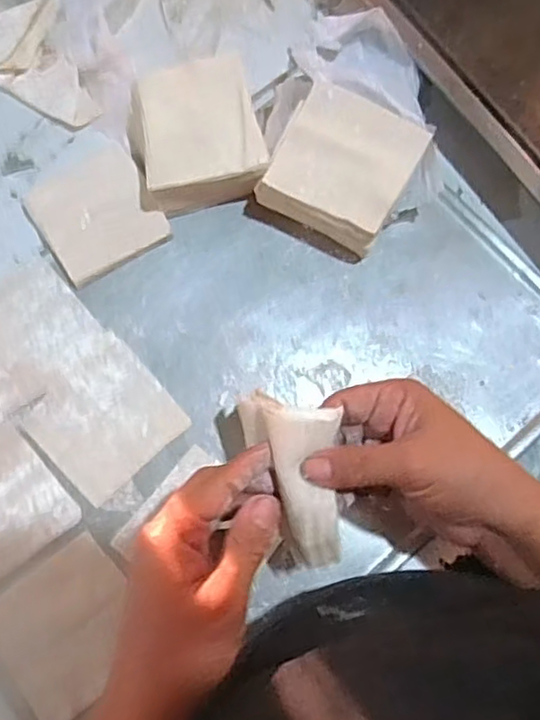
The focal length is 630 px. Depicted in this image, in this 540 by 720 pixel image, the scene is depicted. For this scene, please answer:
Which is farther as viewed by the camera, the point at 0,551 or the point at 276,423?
the point at 0,551

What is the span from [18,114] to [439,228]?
1.128 feet

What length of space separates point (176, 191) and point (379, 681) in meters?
0.326

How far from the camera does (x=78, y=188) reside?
18.23 inches

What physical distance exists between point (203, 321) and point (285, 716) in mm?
270

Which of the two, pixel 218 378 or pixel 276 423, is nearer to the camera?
pixel 276 423

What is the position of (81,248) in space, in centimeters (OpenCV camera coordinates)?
(-13.7, -8.2, 45.5)

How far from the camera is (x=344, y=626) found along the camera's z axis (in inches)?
12.05

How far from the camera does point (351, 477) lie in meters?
0.334

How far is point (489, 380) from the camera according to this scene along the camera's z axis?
1.481 ft

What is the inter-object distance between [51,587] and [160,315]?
0.196m

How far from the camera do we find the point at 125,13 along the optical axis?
0.515 meters

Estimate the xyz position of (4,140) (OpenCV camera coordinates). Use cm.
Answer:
(-21.2, -17.5, 48.9)

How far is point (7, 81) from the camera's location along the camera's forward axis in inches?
19.62

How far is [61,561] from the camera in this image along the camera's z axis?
417 millimetres

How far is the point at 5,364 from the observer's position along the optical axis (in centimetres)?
44.4

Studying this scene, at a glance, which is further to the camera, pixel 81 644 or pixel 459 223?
pixel 459 223

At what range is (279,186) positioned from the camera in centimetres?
42.7

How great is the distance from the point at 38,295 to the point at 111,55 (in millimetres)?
197

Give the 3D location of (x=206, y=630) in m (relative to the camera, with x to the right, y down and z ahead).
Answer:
(-0.028, 0.120, 0.286)

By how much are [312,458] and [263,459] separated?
2.7 centimetres

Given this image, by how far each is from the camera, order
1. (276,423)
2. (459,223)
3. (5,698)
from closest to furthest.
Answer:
(276,423) → (5,698) → (459,223)

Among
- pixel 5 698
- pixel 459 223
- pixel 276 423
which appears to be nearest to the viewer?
pixel 276 423
